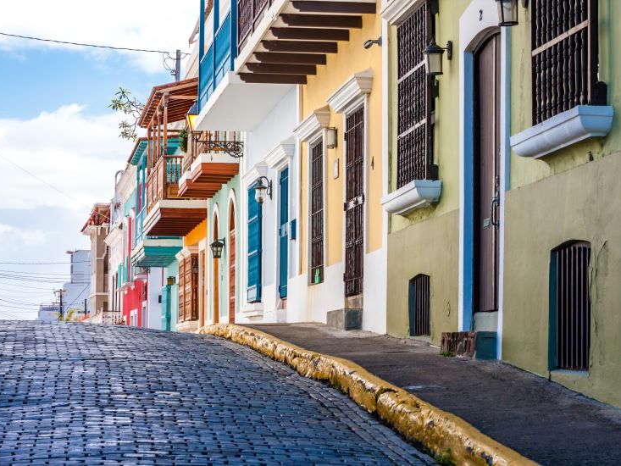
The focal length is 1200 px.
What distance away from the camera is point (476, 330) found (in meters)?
10.6

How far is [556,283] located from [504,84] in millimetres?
1852

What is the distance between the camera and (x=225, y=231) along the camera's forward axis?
2526 cm

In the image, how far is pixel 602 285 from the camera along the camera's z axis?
7.83 m

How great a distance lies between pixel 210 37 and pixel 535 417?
19.6 meters

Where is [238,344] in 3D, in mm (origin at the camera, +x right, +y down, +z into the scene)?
(-849, 1314, 14171)

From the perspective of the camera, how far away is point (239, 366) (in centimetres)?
1127

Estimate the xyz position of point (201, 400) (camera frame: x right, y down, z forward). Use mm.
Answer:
(-791, 1211, 8695)

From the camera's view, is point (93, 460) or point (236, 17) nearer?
point (93, 460)

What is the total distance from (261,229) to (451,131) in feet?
32.5

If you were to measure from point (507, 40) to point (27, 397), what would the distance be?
468 cm

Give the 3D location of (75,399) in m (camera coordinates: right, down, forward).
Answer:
(-1.67, 1.19, 8.56)

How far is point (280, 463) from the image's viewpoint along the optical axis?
645 centimetres

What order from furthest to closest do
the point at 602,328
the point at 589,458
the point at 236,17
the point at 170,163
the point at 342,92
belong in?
the point at 170,163, the point at 236,17, the point at 342,92, the point at 602,328, the point at 589,458

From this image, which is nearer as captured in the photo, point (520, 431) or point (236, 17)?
point (520, 431)

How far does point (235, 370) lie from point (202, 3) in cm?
1278

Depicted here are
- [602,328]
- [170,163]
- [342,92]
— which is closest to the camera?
[602,328]

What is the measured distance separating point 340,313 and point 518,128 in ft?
18.1

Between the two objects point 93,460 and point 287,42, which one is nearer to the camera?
point 93,460

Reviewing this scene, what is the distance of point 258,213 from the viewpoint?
828 inches

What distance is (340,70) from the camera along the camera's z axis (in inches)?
628

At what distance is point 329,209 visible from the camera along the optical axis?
53.0ft

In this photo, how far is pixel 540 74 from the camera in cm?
895
